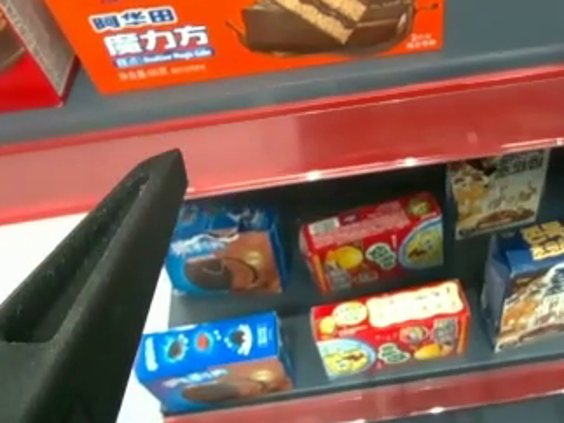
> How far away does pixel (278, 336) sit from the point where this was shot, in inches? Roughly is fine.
Approximately 20 in.
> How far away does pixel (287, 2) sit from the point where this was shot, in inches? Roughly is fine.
Approximately 9 in.
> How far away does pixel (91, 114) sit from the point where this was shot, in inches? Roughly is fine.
Approximately 10 in.
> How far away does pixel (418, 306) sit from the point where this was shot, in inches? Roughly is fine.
Approximately 19 in.
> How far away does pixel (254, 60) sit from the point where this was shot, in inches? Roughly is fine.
Approximately 10 in.
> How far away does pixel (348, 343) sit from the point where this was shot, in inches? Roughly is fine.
Approximately 20 in.
